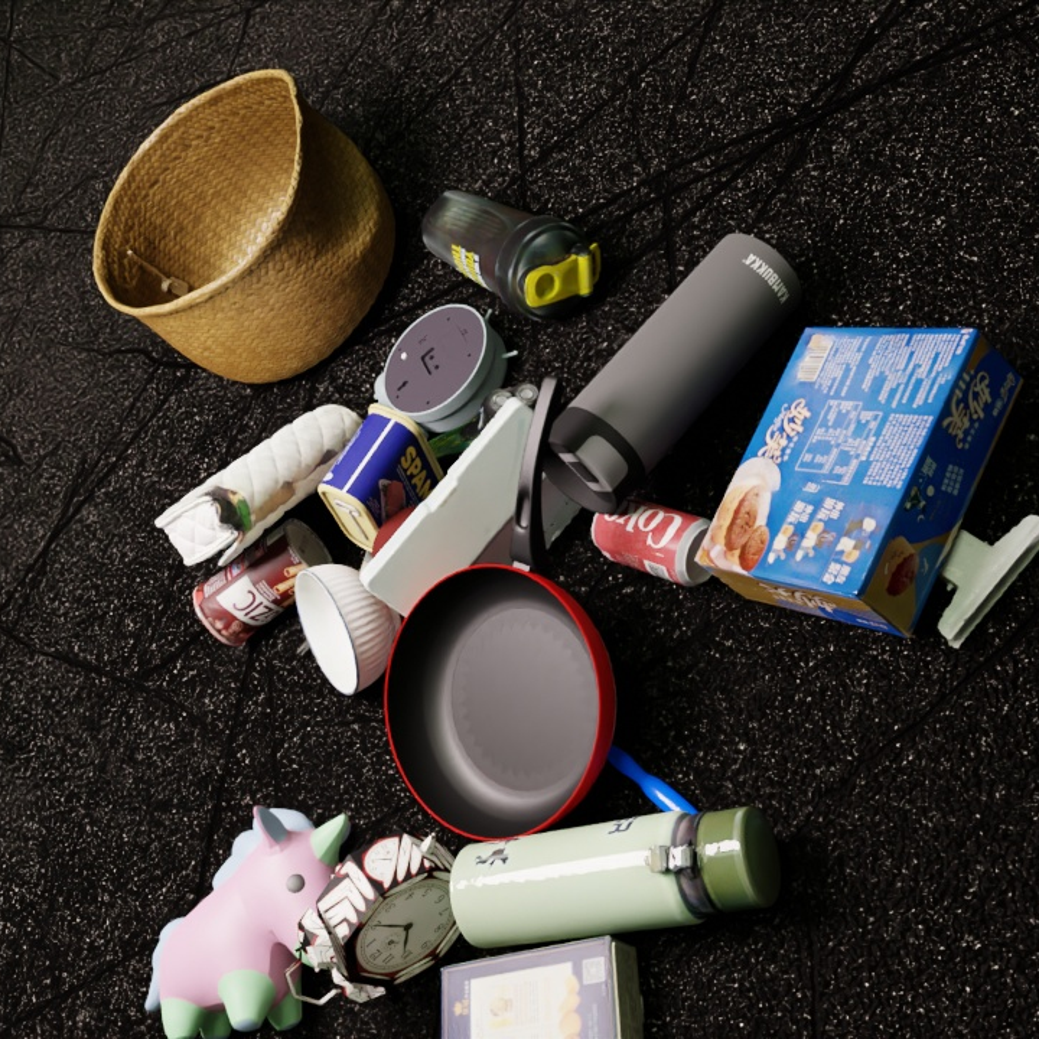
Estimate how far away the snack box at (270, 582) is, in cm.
127.9
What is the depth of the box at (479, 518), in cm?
109.2
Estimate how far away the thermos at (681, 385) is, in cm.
105.4
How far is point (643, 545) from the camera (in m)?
1.015
